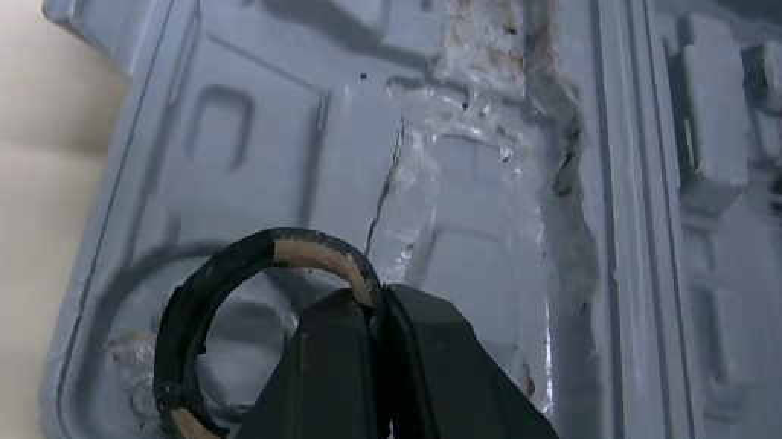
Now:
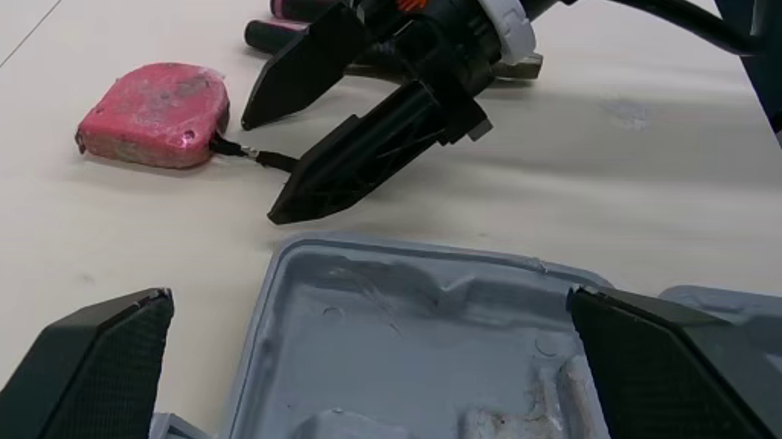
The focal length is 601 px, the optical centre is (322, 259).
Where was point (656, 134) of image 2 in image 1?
out of view
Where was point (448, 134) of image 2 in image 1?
out of view
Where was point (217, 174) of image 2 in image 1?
out of view
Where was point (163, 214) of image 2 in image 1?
out of view
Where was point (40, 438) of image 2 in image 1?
on the gripper
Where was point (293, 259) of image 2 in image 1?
out of view
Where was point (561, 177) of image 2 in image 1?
out of view
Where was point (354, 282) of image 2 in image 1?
out of view
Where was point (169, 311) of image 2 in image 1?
on the gripper
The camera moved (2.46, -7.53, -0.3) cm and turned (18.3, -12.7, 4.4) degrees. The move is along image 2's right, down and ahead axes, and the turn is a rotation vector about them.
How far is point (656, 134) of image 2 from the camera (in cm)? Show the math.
Same point in image 1: out of view, so can't triangulate
Depth ≈ 28.5 cm
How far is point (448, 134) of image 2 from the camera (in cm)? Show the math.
Same point in image 1: out of view, so can't triangulate
Depth ≈ 21.7 cm
